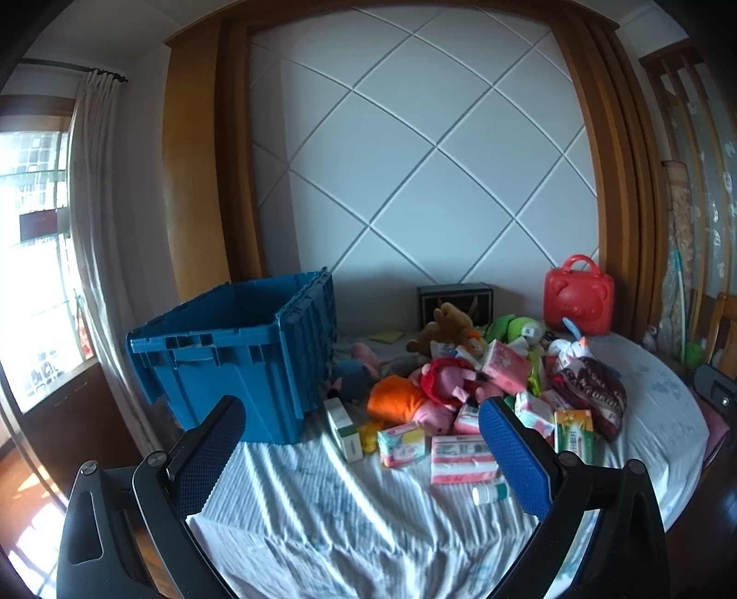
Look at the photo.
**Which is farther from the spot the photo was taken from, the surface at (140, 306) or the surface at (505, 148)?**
The surface at (140, 306).

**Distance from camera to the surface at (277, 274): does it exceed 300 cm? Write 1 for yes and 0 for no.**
0

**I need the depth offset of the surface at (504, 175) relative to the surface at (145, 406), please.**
-19.2 cm.

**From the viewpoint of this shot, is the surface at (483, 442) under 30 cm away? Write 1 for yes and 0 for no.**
0

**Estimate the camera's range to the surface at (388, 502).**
41.3 cm.

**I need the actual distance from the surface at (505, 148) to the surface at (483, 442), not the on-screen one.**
108.5 cm.

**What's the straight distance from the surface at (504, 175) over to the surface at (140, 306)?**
199.7 cm.

